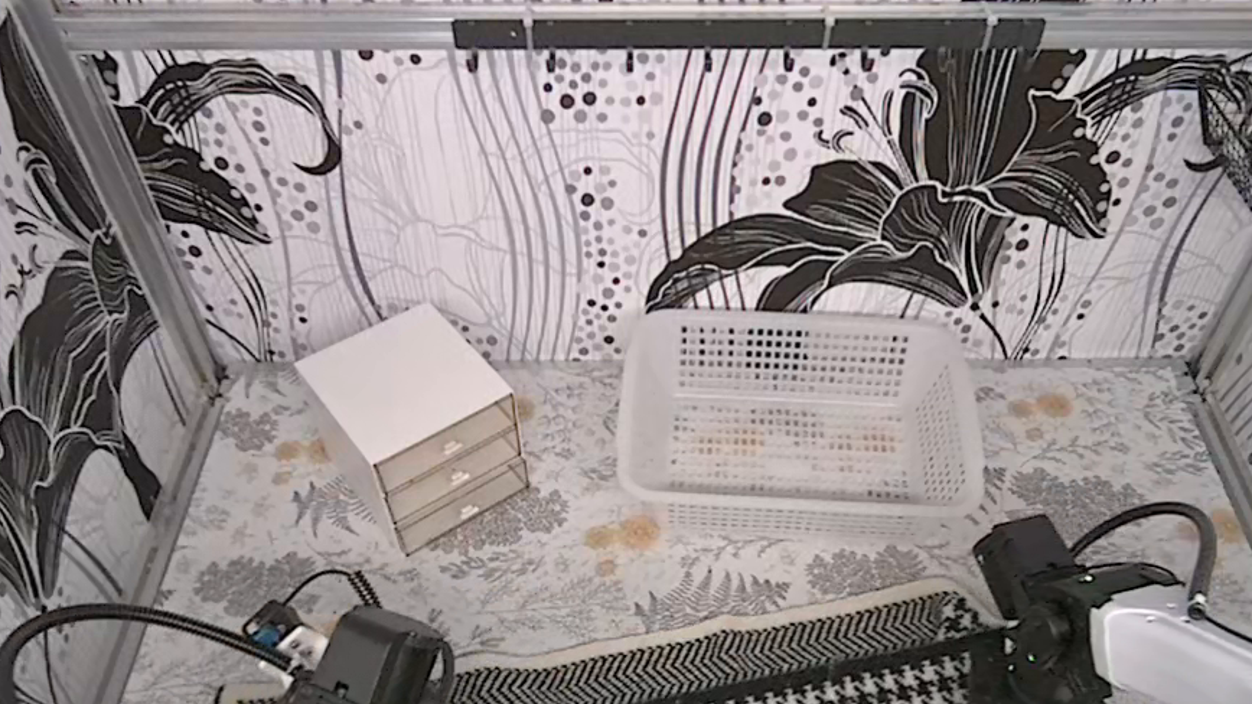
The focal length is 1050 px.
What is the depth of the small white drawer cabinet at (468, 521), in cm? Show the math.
Actual size: about 14.9 cm
Edge pixels: (406, 556), (530, 486)
Size in the image = sqrt((530 - 406)^2 + (556 - 486)^2) = 142 px
Distance = focal length * actual size / size in the image = 1050 * 14.9 / 142 = 110.2 cm
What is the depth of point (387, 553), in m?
1.072
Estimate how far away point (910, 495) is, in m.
1.116
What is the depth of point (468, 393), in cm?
102.1
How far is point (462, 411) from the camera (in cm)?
101.9
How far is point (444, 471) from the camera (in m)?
1.030
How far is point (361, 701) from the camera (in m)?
0.577
